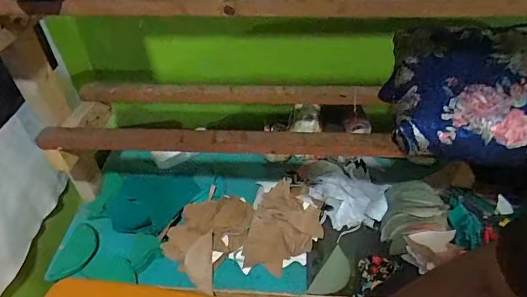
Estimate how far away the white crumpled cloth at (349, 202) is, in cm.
84.5
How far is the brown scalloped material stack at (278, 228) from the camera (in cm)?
81.9
